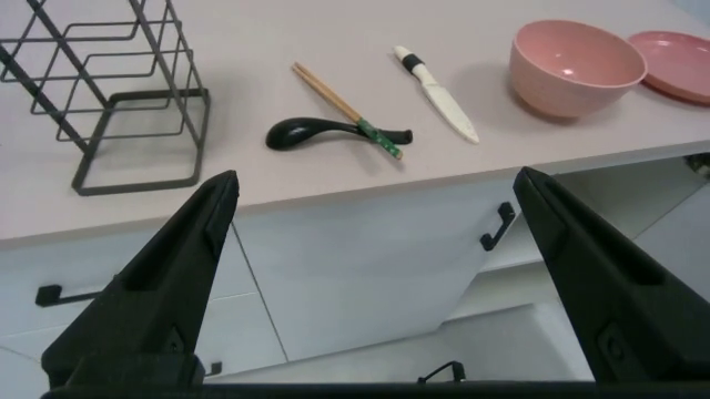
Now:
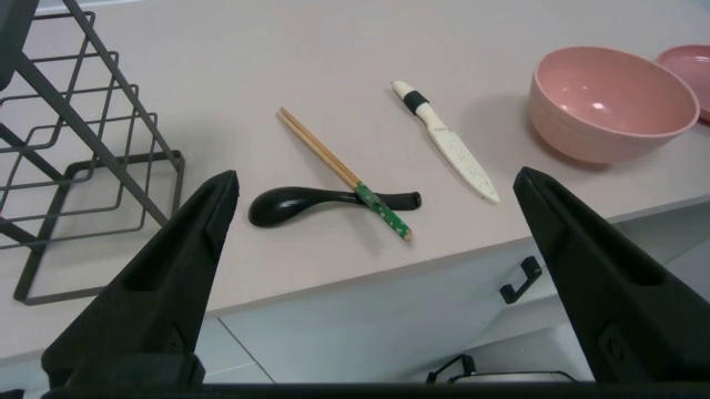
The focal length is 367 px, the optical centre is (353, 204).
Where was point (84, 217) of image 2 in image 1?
[125, 136]
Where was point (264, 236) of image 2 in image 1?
[277, 157]
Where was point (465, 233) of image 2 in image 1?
[447, 162]
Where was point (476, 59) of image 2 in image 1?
[469, 34]
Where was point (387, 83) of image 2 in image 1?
[389, 49]
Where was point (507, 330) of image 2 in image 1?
[490, 302]
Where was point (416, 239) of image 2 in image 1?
[407, 166]
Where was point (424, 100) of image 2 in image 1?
[419, 61]
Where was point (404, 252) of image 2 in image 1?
[397, 174]
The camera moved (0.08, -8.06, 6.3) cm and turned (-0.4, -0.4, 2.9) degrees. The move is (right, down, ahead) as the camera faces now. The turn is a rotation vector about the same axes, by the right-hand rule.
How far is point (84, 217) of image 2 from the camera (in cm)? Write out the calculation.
Match in image 1: (125, 136)
Lens distortion: small
Corrected for the turn = (125, 136) rotated by (0.4, 0.4, -2.9) degrees = (125, 145)
Disparity in y = 145 − 217 = -72 px
Pixels from centre = 145 − 204 = -59 px
Depth = (focal length × move down − pixels from centre × move ahead) ÷ disparity = (367 × (-8.06) − (-59) × 6.3) ÷ (-72) = (-2958.02 − (-371.7)) ÷ (-72) = -2586.32 ÷ (-72) = 35.9 cm
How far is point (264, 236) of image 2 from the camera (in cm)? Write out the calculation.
Match in image 1: (277, 157)
Lens distortion: small
Corrected for the turn = (277, 157) rotated by (0.4, 0.4, -2.9) degrees = (277, 158)
Disparity in y = 158 − 236 = -78 px
Pixels from centre = 158 − 204 = -46 px
Depth = (focal length × move down − pixels from centre × move ahead) ÷ disparity = (367 × (-8.06) − (-46) × 6.3) ÷ (-78) = (-2958.02 − (-289.8)) ÷ (-78) = -2668.22 ÷ (-78) = 34.2 cm
